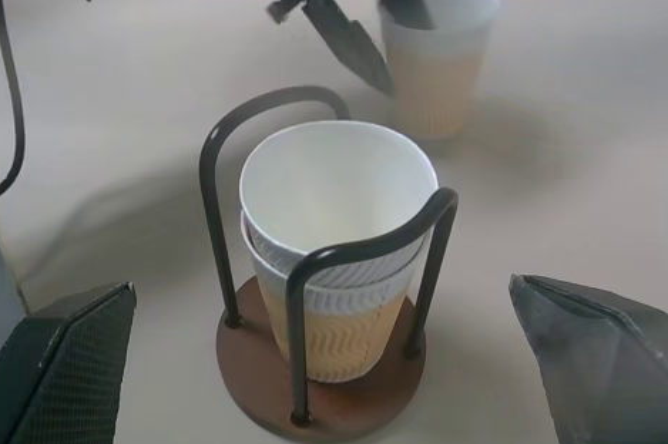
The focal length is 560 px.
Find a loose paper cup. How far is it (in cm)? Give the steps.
Pixel: (445, 49)
Opposite edges: (382, 39), (479, 68)
Apparent size = sqrt((479 - 382)^2 + (68 - 39)^2) = 101 px
Physical size ≈ 6.4 cm
Depth = focal length * physical size / apparent size = 560 * 6.4 / 101 = 35.5 cm
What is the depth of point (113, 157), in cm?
39.3
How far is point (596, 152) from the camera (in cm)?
37.7
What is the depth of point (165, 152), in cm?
39.5
